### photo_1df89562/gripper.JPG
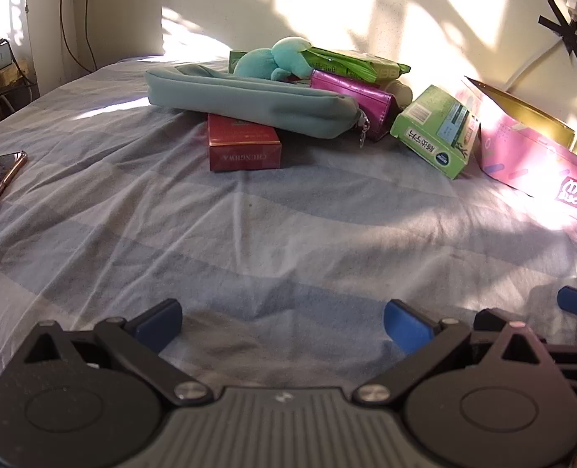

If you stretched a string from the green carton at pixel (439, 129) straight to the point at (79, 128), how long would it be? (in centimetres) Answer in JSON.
{"estimate_cm": 38.6}
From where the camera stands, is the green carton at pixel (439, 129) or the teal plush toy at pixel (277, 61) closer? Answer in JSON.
{"estimate": "green carton"}
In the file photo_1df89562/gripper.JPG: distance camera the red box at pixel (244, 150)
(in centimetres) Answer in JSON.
{"estimate_cm": 22.4}
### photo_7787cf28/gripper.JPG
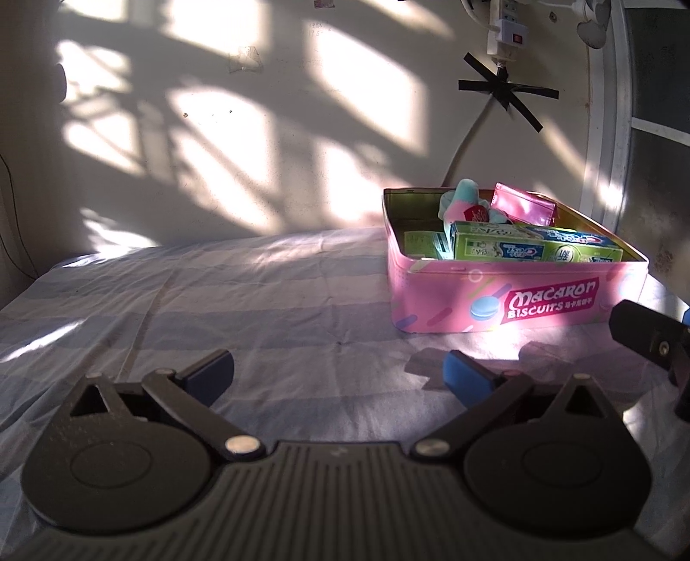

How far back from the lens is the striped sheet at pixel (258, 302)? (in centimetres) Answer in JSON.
{"estimate_cm": 34.2}
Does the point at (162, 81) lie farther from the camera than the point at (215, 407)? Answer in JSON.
{"estimate": true}
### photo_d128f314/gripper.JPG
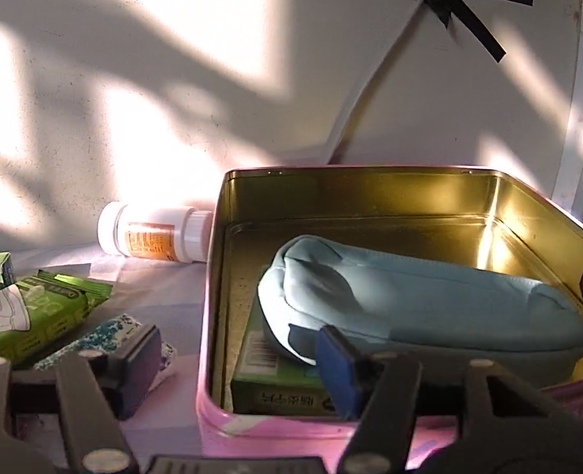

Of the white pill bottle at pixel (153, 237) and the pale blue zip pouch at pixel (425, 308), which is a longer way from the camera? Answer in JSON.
{"estimate": "white pill bottle"}
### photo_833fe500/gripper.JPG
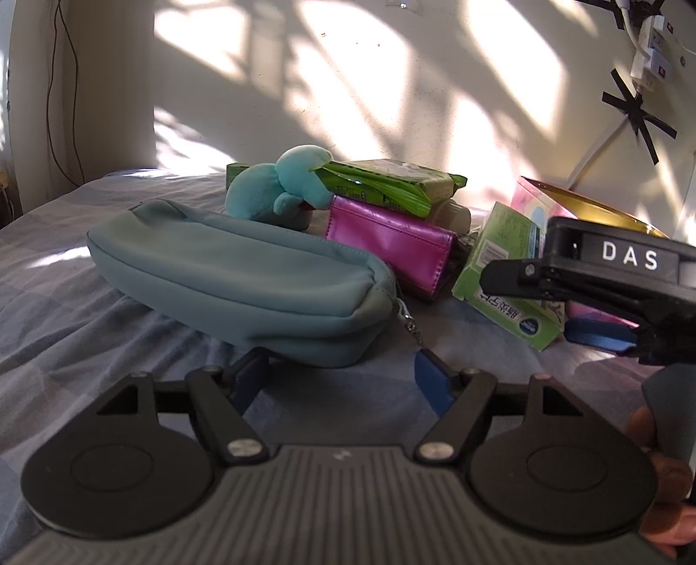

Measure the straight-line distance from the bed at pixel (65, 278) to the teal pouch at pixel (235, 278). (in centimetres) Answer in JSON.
{"estimate_cm": 17.0}
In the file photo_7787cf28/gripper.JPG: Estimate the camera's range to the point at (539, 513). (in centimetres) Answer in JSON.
{"estimate_cm": 3.5}
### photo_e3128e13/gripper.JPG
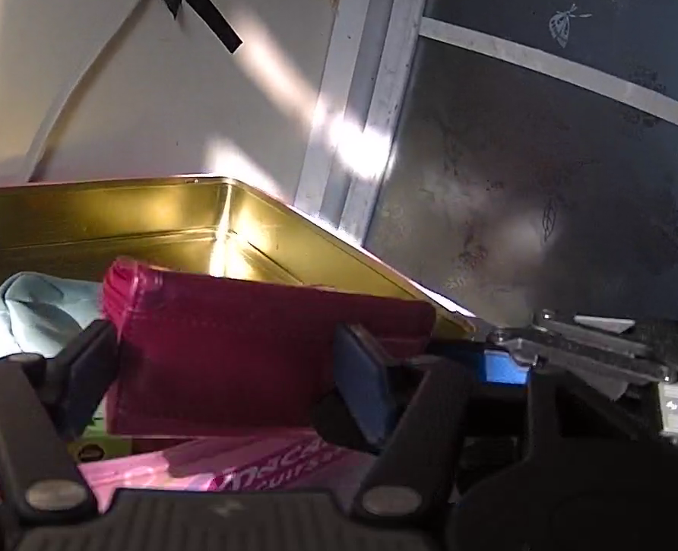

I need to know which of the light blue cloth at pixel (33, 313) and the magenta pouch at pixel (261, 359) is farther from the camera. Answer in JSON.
{"estimate": "light blue cloth"}
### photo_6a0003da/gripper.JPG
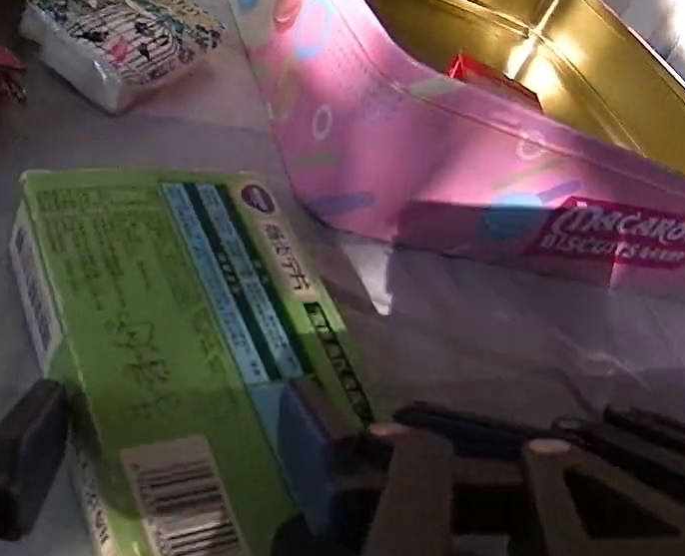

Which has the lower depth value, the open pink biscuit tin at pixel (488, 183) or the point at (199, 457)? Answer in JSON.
{"estimate": "point at (199, 457)"}
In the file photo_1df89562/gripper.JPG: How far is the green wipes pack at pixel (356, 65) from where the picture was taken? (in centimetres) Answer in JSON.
{"estimate_cm": 27.0}
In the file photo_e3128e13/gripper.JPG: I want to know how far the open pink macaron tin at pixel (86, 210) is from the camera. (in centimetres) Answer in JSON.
{"estimate_cm": 45.0}
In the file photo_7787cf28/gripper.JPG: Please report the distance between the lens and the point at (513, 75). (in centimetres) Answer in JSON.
{"estimate_cm": 43.1}
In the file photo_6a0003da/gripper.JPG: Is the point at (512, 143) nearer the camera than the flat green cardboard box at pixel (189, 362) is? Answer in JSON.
{"estimate": false}
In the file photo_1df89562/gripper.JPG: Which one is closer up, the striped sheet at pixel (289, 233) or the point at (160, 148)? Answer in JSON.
{"estimate": "striped sheet at pixel (289, 233)"}
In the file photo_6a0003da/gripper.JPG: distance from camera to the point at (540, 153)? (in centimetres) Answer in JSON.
{"estimate_cm": 26.9}
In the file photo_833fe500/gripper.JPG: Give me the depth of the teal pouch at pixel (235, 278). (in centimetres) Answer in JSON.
{"estimate_cm": 16.7}
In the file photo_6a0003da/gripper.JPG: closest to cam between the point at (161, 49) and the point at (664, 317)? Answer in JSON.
{"estimate": "point at (161, 49)"}
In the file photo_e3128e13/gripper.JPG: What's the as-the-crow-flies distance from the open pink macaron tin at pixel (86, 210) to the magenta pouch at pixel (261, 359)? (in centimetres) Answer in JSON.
{"estimate_cm": 37.2}
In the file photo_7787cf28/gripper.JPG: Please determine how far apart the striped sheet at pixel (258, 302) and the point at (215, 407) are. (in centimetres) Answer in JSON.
{"estimate_cm": 14.5}
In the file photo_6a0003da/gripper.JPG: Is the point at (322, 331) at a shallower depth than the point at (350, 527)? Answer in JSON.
{"estimate": false}
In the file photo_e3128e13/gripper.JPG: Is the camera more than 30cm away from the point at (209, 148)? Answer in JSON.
{"estimate": true}
